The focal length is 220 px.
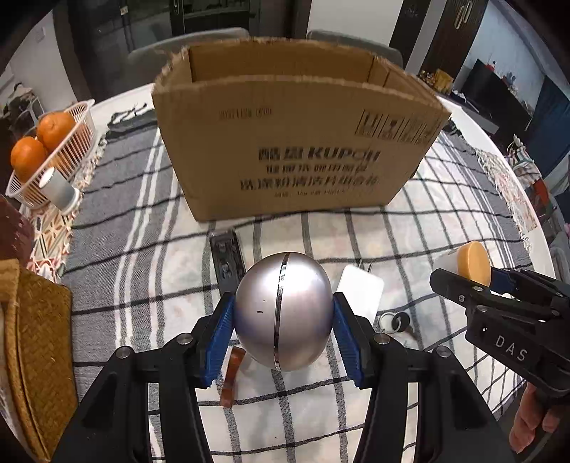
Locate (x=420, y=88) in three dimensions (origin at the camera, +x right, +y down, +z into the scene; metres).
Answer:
(0.137, -0.153, 0.144)

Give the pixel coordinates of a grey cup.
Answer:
(59, 192)

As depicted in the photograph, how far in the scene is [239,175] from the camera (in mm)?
166

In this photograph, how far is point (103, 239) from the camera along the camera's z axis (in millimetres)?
203

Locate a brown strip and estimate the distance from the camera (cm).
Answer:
(232,377), 14.8 cm

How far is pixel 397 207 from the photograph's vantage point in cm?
25.8

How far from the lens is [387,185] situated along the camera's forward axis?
0.21m

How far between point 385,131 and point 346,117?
0.04 m

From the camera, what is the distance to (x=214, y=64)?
0.18m

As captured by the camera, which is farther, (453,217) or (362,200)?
(453,217)

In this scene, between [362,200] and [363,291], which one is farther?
[362,200]

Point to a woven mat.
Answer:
(39, 342)

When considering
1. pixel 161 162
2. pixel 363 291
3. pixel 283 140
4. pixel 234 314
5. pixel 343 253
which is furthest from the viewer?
pixel 161 162

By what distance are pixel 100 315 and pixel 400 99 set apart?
33.7 centimetres

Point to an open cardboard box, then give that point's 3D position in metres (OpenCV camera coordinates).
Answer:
(295, 142), at (0.009, -0.071, 0.144)

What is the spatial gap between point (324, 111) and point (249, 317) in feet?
0.42

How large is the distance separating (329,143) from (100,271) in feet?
0.89

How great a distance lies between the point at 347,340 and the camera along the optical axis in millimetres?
83

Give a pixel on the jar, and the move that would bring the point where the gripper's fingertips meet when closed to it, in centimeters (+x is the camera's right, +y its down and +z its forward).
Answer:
(470,263), offset (12.8, -2.1, -2.2)

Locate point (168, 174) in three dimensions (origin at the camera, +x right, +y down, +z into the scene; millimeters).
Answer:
(-150, -89, 249)

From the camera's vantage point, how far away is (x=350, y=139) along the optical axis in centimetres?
14.6

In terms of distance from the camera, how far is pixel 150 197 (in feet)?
0.76

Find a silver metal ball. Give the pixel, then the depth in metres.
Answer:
(283, 312), 0.097 metres
